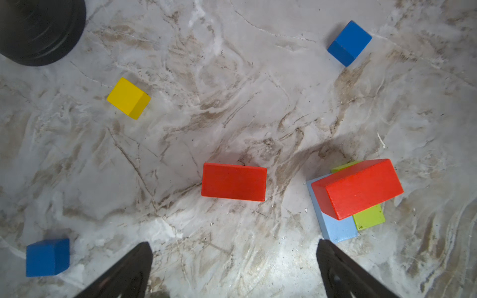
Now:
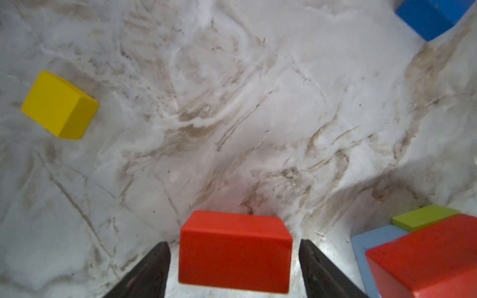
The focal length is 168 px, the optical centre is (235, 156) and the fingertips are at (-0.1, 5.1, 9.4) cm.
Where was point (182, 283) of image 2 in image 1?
[204, 197]
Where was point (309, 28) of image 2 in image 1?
[279, 57]
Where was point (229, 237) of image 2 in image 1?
[231, 169]
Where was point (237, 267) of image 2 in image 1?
[236, 186]
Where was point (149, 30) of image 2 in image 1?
[183, 56]
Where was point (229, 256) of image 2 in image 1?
[231, 180]
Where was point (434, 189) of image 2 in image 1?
[355, 152]
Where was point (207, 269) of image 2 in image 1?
[218, 187]
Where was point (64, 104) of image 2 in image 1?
[134, 96]
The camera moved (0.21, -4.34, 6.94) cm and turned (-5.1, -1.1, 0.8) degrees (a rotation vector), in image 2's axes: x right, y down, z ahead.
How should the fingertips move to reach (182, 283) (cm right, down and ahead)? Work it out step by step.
Match in image 1: (204, 197)
Lens distortion: small
Corrected for the turn = (204, 197) rotated by (5.1, 1.1, -0.8) degrees = (208, 182)
Shift in y = 182 - 283 = -101 px
Pixels from centre = 182 - 156 = 26 px
Depth = (focal length × move down - pixels from centre × move ahead) / shift = (168 × (-4.34) - 26 × 6.94) / (-101) = (-729.12 - 180.44) / (-101) = -909.56 / (-101) = 9.0 cm
Right of the camera ≈ -2.8 cm
Down from the camera ≈ 6.3 cm
From the fingertips = (right, down, depth) - fingertips = (-2.8, 6.3, 9.0) - (-0.1, 5.1, 9.4) = (-2.7, 1.2, -0.4) cm
Between the fingers? maybe
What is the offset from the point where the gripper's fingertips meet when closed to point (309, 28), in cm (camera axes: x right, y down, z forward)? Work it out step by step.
Match in image 1: (279, 57)
Lens distortion: small
Corrected for the turn = (279, 57) rotated by (5.1, 1.1, -0.8) degrees = (284, 34)
Shift in x = 284 - 309 = -25 px
Pixels from centre = 284 - 235 = 49 px
Depth = (focal length × move right - pixels from centre × move ahead) / shift = (168 × 0.21 - 49 × 6.94) / (-25) = (35.28 - 340.06) / (-25) = -304.78 / (-25) = 12.2 cm
Right of the camera ≈ 5.3 cm
Down from the camera ≈ -8.7 cm
From the fingertips = (right, down, depth) - fingertips = (5.3, -8.7, 12.2) - (-0.1, 5.1, 9.4) = (5.4, -13.8, 2.8) cm
Between the fingers? no
